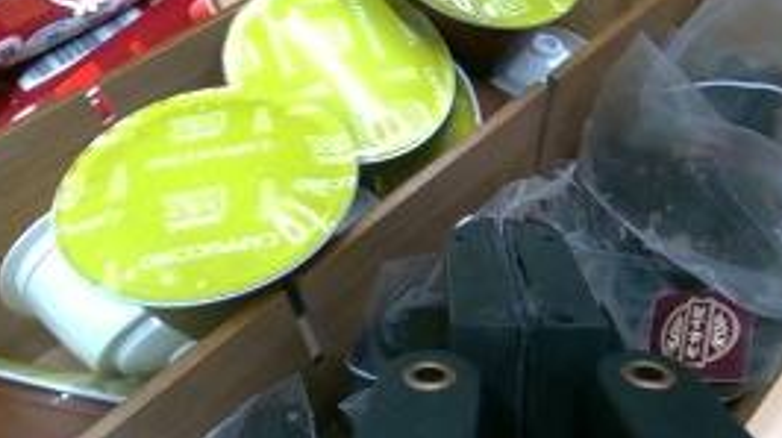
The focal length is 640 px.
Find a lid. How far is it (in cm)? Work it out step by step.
Pixel: (204, 195)
Edges: (53, 224), (354, 169)
Apparent size = sqrt((354 - 53)^2 + (224 - 169)^2) = 306 px
True size: about 5.2 cm
Depth = focal length * true size / apparent size = 640 * 5.2 / 306 = 10.9 cm
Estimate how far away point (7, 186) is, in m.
0.133
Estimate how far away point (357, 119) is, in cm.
14.1
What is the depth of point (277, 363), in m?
0.118
